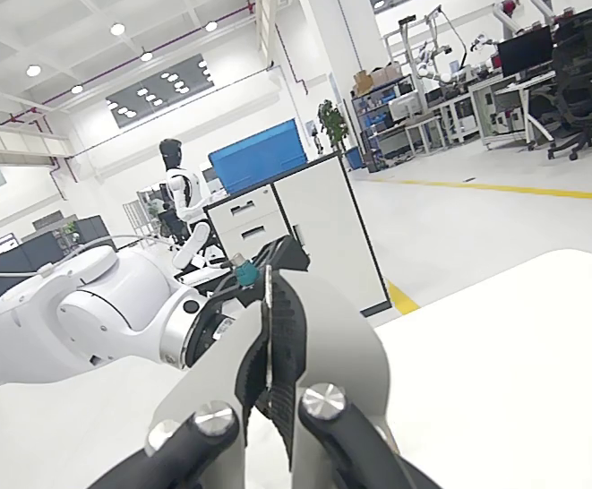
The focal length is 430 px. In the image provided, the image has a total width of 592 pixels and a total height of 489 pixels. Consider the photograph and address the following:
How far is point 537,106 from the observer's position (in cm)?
424.1

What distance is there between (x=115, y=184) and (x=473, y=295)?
20.542 feet

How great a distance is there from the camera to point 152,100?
6.40 metres

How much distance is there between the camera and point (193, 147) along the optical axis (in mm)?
6326

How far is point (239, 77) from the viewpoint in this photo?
6.61 m

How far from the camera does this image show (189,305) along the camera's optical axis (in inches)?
15.18

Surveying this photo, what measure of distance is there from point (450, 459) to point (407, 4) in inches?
299.19

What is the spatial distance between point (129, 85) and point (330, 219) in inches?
221.61

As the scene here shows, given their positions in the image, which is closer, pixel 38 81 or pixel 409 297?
pixel 409 297

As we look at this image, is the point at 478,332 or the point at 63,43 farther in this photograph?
the point at 63,43

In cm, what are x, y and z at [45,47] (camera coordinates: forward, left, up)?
(532.8, 317.4, 256.3)

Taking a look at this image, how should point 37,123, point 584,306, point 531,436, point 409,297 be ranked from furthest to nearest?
point 37,123, point 409,297, point 584,306, point 531,436

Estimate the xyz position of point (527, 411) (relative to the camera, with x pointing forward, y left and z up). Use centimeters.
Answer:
(35.1, -19.2, -13.5)

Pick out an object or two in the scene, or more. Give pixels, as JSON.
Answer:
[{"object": "thin metal key", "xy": [269, 316]}, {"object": "grey cabinet", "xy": [297, 226]}]

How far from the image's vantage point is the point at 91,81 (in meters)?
6.27

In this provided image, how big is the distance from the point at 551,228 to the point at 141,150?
17.312ft

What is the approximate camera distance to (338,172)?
192.4cm

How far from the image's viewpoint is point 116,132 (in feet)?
20.84
